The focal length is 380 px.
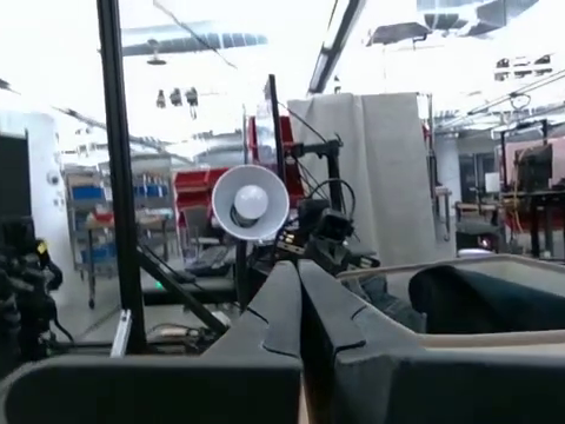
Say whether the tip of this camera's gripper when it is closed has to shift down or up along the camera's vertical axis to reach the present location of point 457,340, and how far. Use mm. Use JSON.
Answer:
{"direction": "down", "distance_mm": 86}

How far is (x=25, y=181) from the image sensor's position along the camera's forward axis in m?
2.828

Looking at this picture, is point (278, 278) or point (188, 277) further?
point (188, 277)

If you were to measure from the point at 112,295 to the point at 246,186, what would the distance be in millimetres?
4823

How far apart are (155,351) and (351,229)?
49.7 cm

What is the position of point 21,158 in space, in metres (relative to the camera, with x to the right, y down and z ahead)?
(-2.052, -0.422, 2.799)

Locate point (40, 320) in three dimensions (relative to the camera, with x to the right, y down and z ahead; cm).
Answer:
(-53.9, 24.3, 79.3)

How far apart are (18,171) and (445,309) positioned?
3.239 metres

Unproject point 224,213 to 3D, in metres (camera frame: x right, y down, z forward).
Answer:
(-0.104, 0.003, 0.662)

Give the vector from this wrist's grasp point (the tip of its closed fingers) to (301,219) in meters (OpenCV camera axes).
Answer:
(0.033, -0.005, 0.612)

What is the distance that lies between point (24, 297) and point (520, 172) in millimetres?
5227

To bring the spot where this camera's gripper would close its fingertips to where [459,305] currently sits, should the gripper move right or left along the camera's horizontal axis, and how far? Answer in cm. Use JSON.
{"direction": "right", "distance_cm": 20.8}

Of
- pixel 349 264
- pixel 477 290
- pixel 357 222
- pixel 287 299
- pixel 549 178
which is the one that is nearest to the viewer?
pixel 287 299

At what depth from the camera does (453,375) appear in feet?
0.120

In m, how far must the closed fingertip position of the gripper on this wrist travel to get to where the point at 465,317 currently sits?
0.418

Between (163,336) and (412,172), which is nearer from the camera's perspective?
(163,336)

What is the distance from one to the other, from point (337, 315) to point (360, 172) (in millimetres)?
2436

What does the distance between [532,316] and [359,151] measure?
211.6 centimetres

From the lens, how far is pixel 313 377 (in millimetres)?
82

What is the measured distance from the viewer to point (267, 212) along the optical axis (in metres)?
0.661

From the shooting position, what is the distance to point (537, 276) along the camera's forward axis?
589 mm

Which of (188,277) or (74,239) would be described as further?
(74,239)

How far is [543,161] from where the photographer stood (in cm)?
455.5

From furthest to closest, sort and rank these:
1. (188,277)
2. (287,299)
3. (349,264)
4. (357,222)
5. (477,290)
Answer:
(357,222), (188,277), (349,264), (477,290), (287,299)

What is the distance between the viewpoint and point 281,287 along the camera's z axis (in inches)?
3.29

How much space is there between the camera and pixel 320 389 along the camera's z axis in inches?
3.03

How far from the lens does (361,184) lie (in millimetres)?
2446
